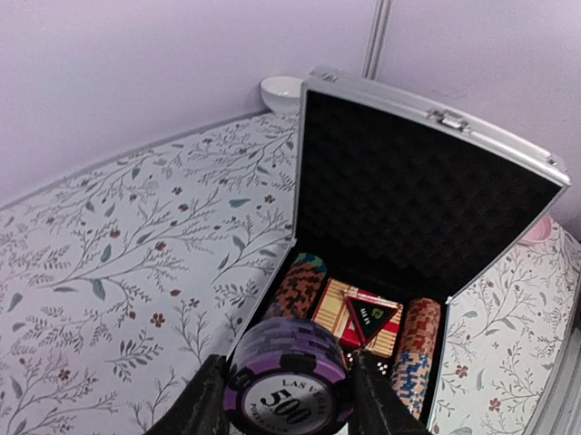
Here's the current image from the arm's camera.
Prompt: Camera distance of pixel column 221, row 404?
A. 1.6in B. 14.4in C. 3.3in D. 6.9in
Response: C. 3.3in

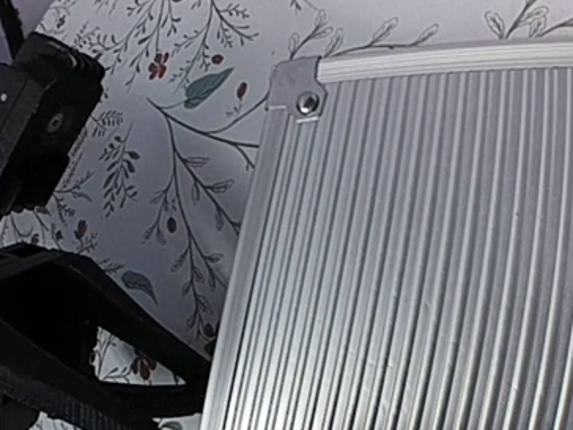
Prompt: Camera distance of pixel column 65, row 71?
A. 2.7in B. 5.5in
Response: B. 5.5in

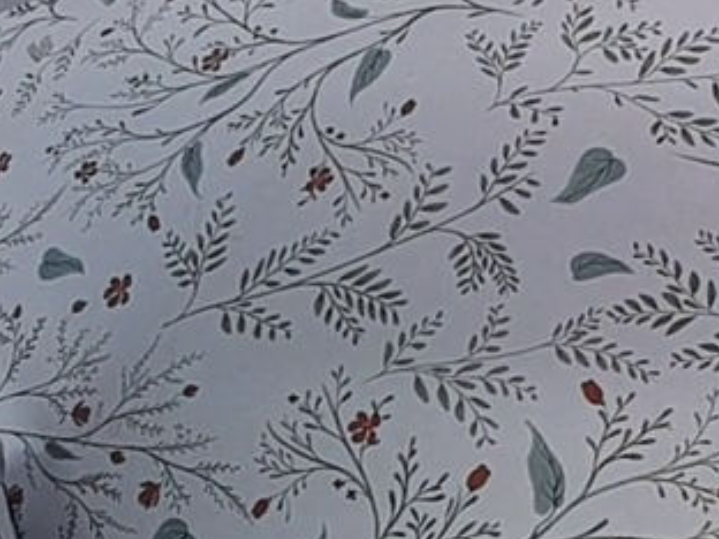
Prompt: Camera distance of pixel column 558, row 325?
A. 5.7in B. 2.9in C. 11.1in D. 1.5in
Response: C. 11.1in

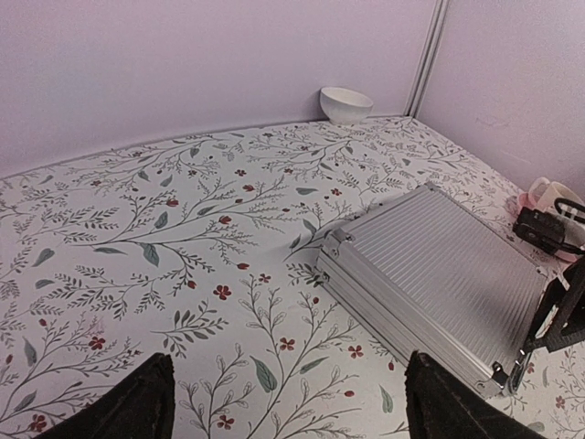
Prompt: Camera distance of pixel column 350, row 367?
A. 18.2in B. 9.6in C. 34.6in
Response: B. 9.6in

